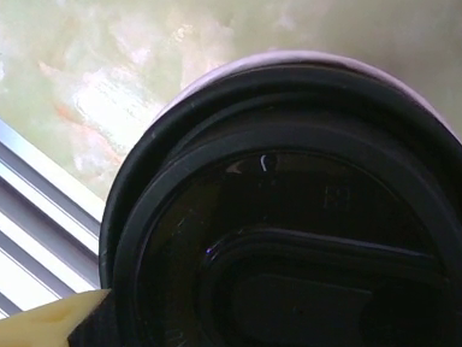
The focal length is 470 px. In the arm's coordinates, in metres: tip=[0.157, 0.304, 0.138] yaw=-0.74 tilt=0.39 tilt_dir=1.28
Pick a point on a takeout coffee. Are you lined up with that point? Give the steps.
Takeout coffee: at (298, 259)
Where the gripper would land: (292, 309)
Error right in the picture ≈ 0.003 m
Error up in the picture ≈ 0.012 m
Picture right, in the arm's axes = (cos(yaw), sin(yaw)) = (cos(-0.74), sin(-0.74)) = (0.738, -0.674)
Picture up, in the arm's axes = (-sin(yaw), cos(yaw)) = (0.674, 0.738)
Move = error right × picture right + error up × picture up = 0.003 × (0.738, -0.674) + 0.012 × (0.674, 0.738) = (0.010, 0.007) m
Goal = tip + move = (0.157, 0.304) + (0.010, 0.007) = (0.167, 0.311) m
Distance to move = √(0.010² + 0.007²) = 0.012 m
Lined up (within 0.02 m)? 0.012 < 0.02, so yes
